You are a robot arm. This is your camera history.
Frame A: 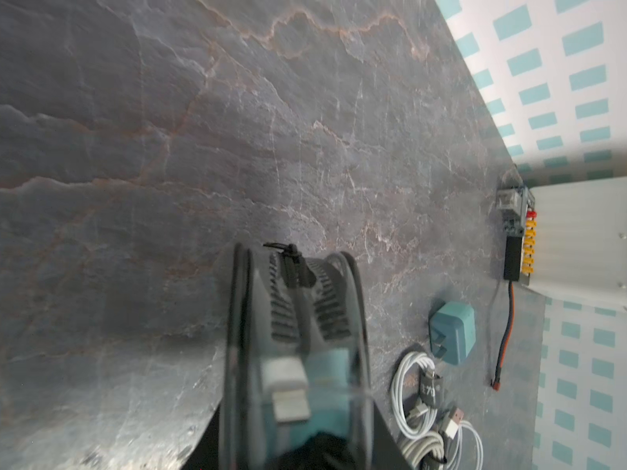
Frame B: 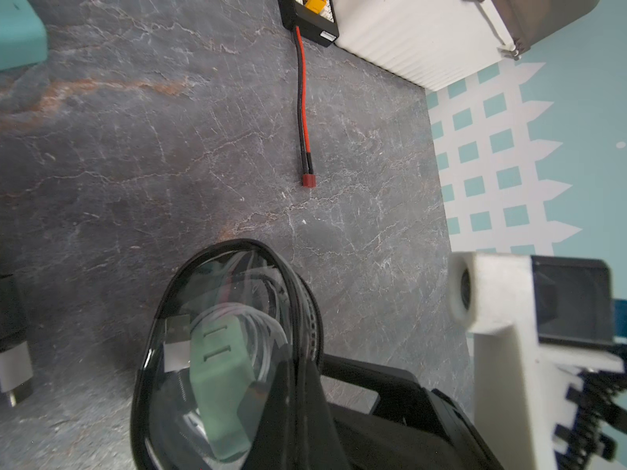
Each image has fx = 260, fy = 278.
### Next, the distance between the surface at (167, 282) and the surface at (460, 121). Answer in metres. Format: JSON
{"answer_m": 0.556}

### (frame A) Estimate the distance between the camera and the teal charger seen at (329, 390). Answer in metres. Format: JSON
{"answer_m": 0.055}

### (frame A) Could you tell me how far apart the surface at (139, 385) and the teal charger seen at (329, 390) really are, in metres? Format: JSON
{"answer_m": 0.093}

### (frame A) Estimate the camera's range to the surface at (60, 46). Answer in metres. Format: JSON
{"answer_m": 0.083}

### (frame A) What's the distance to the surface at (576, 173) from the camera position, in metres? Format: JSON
{"answer_m": 0.515}

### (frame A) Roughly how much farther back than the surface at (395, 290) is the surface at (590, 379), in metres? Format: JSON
{"answer_m": 0.390}

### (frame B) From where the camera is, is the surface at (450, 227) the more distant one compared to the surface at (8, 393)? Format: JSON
{"answer": true}

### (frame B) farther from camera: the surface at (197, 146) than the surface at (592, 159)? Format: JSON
{"answer": false}

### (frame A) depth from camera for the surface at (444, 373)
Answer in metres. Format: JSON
{"answer_m": 0.298}

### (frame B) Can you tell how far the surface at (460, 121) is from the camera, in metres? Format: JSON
{"answer_m": 0.511}

